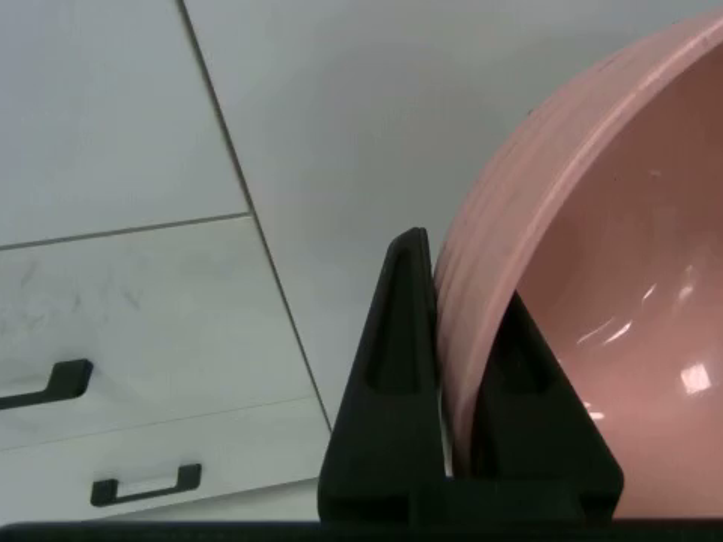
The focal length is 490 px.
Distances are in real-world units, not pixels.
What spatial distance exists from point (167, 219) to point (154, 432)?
0.22m

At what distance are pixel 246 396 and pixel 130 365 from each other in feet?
0.26

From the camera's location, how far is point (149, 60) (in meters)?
0.16

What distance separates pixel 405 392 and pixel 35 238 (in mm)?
188

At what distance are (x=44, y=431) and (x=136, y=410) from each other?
2.60 inches

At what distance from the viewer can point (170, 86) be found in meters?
0.17

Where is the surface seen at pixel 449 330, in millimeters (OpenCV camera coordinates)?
(16, 11, 86)

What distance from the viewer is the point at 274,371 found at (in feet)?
1.02

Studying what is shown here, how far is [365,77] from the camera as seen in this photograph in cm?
17.7

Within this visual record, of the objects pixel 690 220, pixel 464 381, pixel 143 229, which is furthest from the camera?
pixel 143 229

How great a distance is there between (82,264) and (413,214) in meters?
0.14

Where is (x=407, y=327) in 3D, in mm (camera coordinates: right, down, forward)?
(8, 10, 89)

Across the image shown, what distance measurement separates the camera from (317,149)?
194 mm

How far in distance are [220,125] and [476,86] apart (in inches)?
3.73

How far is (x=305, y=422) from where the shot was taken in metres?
0.38

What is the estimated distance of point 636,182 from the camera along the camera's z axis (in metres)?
0.14

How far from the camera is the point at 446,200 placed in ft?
0.69

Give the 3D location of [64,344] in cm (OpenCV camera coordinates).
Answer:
(-15.1, 3.8, 26.3)

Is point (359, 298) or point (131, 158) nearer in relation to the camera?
point (131, 158)

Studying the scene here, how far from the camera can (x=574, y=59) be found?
16.5 cm

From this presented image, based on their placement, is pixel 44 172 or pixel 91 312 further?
pixel 91 312

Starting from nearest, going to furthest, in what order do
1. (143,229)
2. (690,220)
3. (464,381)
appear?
1. (464,381)
2. (690,220)
3. (143,229)
